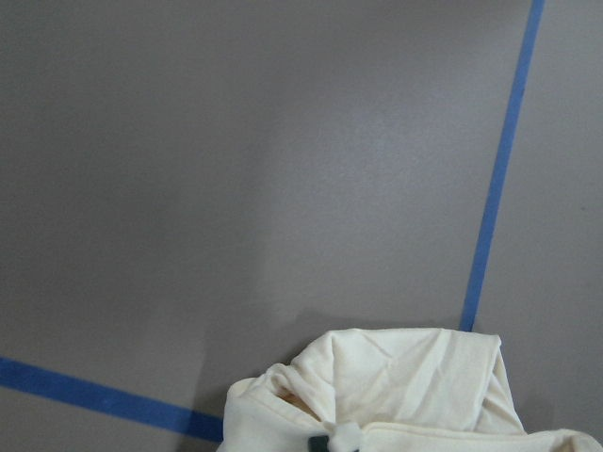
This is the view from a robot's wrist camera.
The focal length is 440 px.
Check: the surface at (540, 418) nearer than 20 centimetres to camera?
no
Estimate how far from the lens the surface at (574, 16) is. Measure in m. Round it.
0.31 metres
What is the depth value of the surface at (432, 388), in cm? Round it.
21 centimetres
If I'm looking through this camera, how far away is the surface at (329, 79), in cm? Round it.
24 centimetres
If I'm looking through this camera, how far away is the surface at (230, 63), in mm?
219 millimetres
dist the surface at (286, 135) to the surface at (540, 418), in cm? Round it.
22 centimetres
